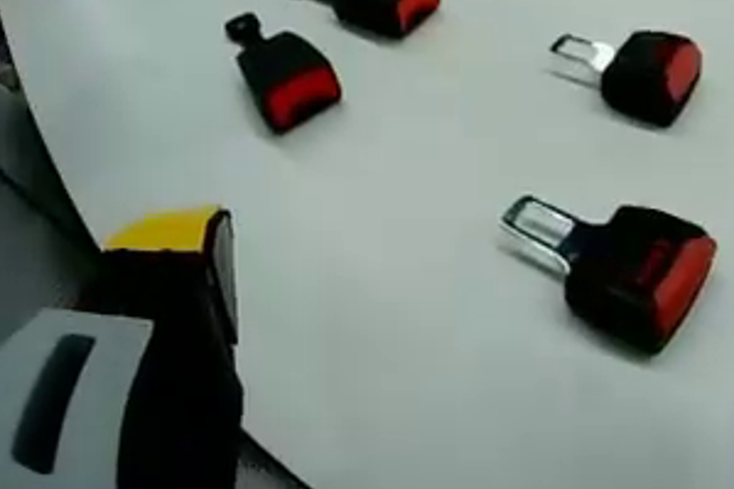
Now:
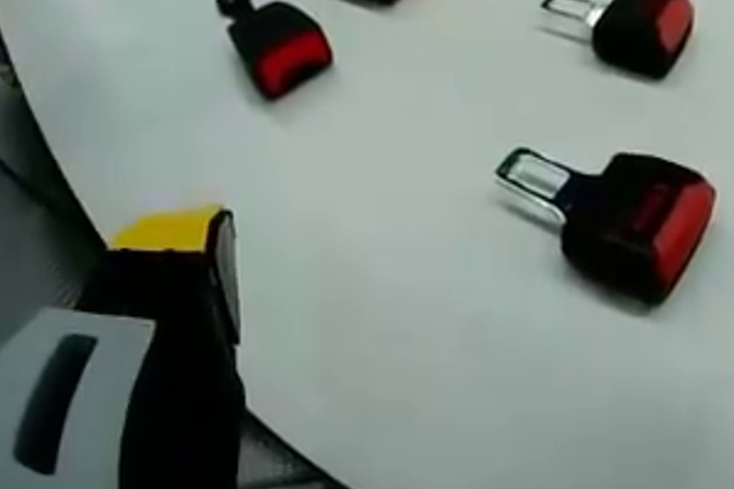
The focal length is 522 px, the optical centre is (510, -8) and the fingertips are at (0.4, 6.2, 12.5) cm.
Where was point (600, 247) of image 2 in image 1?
[603, 298]
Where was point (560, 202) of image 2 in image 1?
[565, 251]
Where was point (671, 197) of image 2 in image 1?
[672, 253]
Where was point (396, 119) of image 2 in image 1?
[403, 158]
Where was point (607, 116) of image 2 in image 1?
[613, 163]
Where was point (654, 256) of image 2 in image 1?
[654, 309]
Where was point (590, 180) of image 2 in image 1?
[594, 230]
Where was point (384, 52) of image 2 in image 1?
[393, 89]
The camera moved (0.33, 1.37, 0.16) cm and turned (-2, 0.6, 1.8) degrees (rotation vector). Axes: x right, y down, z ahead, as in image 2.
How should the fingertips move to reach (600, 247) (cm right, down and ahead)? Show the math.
In image 1: (603, 298)
Lens distortion: too large to triangulate
Depth by eye ~ 17.0 cm
Right of the camera ~ 3.3 cm
Down from the camera ~ 9.2 cm
From the fingertips = (right, down, depth) - fingertips = (3.3, 9.2, 17.0) - (0.4, 6.2, 12.5) = (2.9, 3.0, 4.5) cm
Would the fingertips close on that exact spot? no
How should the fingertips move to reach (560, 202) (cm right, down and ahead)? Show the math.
In image 1: (565, 251)
Lens distortion: too large to triangulate
Depth by eye ~ 19.7 cm
Right of the camera ~ 2.0 cm
Down from the camera ~ 8.5 cm
From the fingertips = (right, down, depth) - fingertips = (2.0, 8.5, 19.7) - (0.4, 6.2, 12.5) = (1.6, 2.3, 7.2) cm
Would the fingertips close on that exact spot? no
